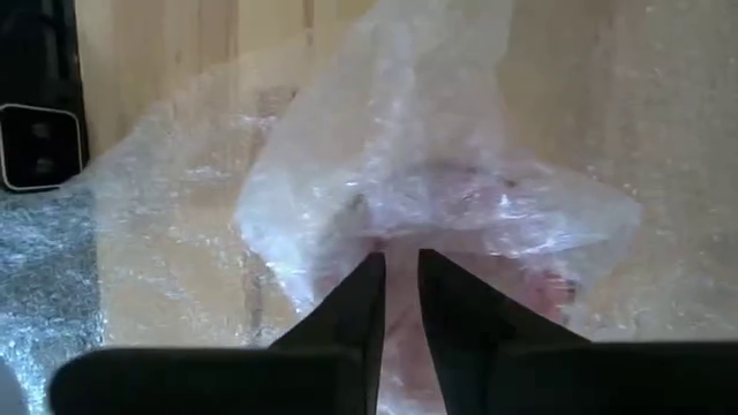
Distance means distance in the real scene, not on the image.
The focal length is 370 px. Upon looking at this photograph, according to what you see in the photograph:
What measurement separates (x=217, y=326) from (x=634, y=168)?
0.27 m

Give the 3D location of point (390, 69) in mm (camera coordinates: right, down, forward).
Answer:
(12, -78, 209)

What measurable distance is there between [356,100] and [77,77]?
168mm

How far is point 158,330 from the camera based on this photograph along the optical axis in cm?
24.2

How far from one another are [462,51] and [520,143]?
6.2 cm

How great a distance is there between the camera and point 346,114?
20.9 centimetres

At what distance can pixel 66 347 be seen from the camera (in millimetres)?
244

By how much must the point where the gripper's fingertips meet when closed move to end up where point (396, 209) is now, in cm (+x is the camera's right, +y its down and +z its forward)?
(0.4, -1.8, 8.7)

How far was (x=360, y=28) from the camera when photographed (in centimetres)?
21.2

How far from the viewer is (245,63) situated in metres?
0.22

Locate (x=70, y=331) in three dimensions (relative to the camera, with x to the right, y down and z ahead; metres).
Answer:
(-0.194, 0.080, 0.241)

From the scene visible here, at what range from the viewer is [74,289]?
0.774ft

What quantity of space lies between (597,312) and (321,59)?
228 mm

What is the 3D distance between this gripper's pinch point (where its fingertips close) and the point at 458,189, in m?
0.11

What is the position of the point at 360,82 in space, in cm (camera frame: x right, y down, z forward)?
(-0.4, -7.1, 20.9)

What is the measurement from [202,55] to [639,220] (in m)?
0.28

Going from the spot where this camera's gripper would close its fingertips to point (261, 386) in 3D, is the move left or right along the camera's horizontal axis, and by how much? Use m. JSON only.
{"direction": "left", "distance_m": 0.021}

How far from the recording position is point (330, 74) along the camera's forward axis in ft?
0.70

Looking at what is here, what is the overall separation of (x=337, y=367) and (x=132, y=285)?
25.5 centimetres

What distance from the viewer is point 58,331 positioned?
240 mm

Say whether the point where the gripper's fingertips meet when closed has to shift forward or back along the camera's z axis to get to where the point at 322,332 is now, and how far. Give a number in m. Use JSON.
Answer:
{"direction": "back", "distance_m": 0.044}

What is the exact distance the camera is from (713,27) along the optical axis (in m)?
0.21
